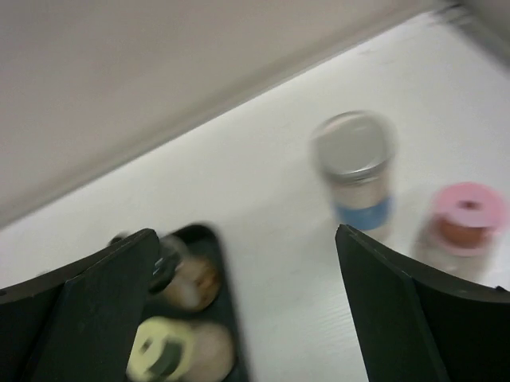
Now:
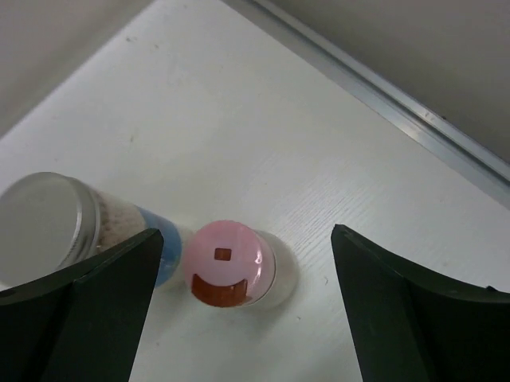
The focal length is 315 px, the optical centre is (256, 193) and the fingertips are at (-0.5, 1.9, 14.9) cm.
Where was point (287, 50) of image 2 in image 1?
out of view
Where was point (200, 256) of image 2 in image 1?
[445, 204]
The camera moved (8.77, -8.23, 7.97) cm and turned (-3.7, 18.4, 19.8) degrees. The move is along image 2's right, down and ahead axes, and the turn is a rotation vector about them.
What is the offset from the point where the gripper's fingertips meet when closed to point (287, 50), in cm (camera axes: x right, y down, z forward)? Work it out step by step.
Same point in image 1: out of view, so can't triangulate
Depth by eye ≈ 33.7 cm
Right of the camera ≈ 3.3 cm
Down from the camera ≈ -15.5 cm
From the fingertips = (right, down, depth) − fingertips = (3.3, -15.5, 33.7) − (-0.5, 1.9, 14.9) = (3.8, -17.4, 18.8) cm
If I closed now, would that point be between the fingertips? no
